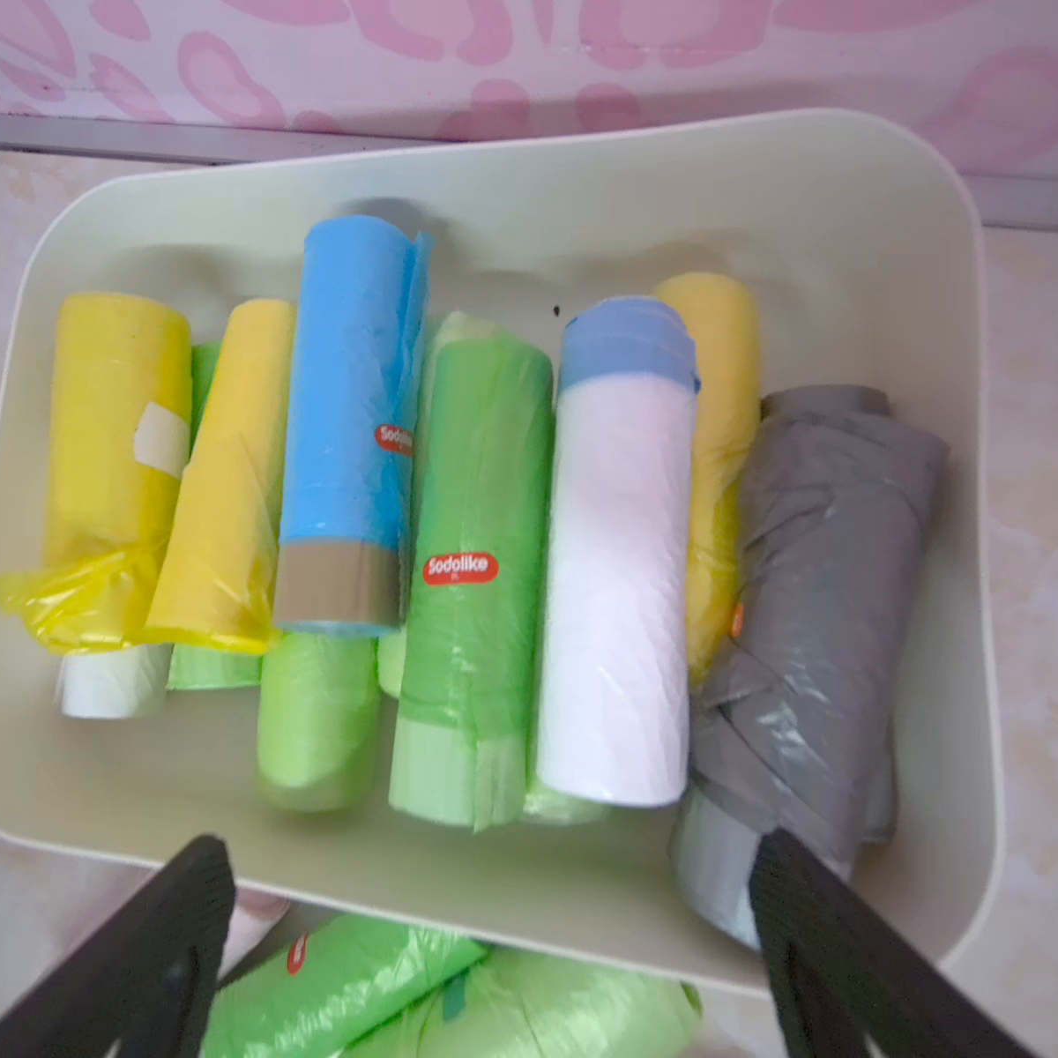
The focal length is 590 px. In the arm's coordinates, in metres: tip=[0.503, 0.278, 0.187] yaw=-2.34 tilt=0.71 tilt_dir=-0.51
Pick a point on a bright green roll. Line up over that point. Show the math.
Bright green roll: pixel (473, 626)
Spot straight below the gripper: (544, 778)
Gap right in the image ≈ -0.021 m
Gap up in the image ≈ 0.043 m
Image right, in the arm's axes = (cos(yaw), sin(yaw)) = (cos(-2.34), sin(-2.34)) = (-0.696, -0.718)
Image up, in the arm's axes = (-sin(yaw), cos(yaw)) = (0.718, -0.696)
Move = gap right * image right + gap up * image up = -0.021 * (-0.696, -0.718) + 0.043 * (0.718, -0.696) = (0.045, -0.015) m
Target = tip + move = (0.503, 0.278) + (0.045, -0.015) = (0.548, 0.263) m
Distance to move = sqrt(0.045^2 + (-0.015)^2) = 0.047 m
Lined up to begin with (within 0.02 m)? 0.047 >= 0.02, so no
